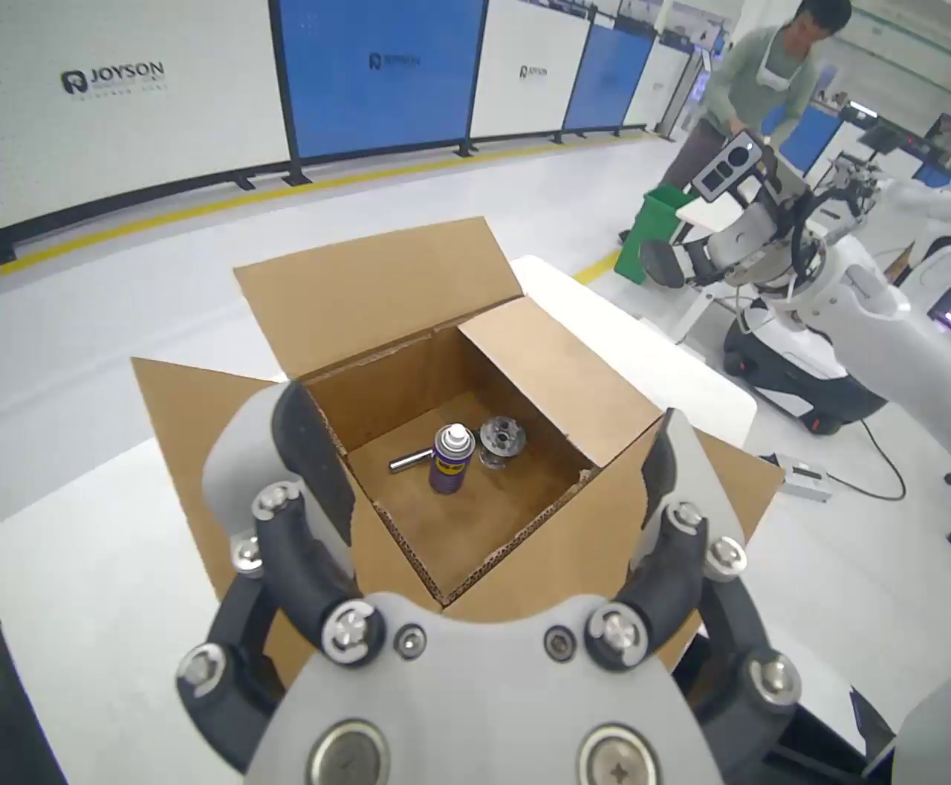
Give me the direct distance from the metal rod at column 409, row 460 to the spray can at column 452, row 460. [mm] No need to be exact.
106 mm
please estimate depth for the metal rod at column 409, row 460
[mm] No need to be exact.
460 mm
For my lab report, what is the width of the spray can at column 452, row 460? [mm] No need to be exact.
42 mm
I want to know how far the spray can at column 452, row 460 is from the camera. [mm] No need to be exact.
377 mm
